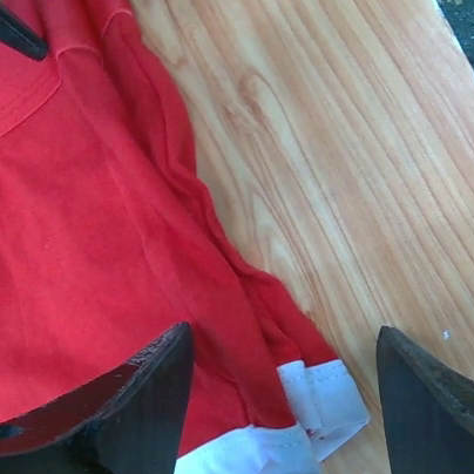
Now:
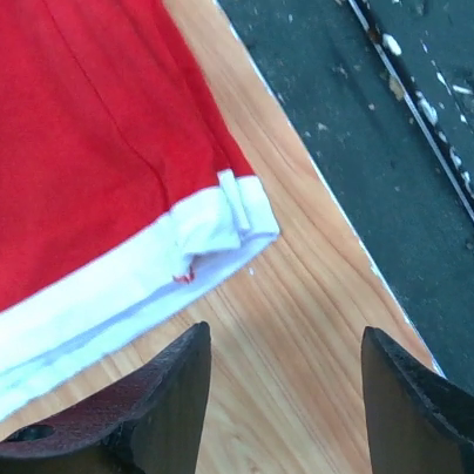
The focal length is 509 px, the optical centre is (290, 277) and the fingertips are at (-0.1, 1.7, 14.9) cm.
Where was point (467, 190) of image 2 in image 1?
out of view
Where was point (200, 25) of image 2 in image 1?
[413, 34]
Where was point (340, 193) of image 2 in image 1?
out of view
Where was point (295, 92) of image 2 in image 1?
out of view
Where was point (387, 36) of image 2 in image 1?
out of view
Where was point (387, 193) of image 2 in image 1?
out of view
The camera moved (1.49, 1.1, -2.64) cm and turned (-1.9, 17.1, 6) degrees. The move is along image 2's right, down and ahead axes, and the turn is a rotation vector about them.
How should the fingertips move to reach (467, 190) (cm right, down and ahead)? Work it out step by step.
Match in image 1: out of view, so can't triangulate
Depth ~ 17.1 cm
Right of the camera = (x - centre x) * depth / focal length = (467 - 290) * 17.1 / 509 = 5.9 cm
Down from the camera = (y - centre y) * depth / focal length = (190 - 277) * 17.1 / 509 = -2.9 cm
Offset = (right, down, depth) - fingertips = (5.9, -2.9, 17.1) - (-0.1, 1.7, 14.9) = (6.0, -4.6, 2.2) cm
Between the fingers? no
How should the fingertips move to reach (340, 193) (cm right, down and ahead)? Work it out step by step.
Match in image 1: out of view, so can't triangulate
Depth ~ 19.1 cm
Right of the camera = (x - centre x) * depth / focal length = (340 - 290) * 19.1 / 509 = 1.9 cm
Down from the camera = (y - centre y) * depth / focal length = (193 - 277) * 19.1 / 509 = -3.2 cm
Offset = (right, down, depth) - fingertips = (1.9, -3.2, 19.1) - (-0.1, 1.7, 14.9) = (2.0, -4.9, 4.2) cm
Between the fingers? no
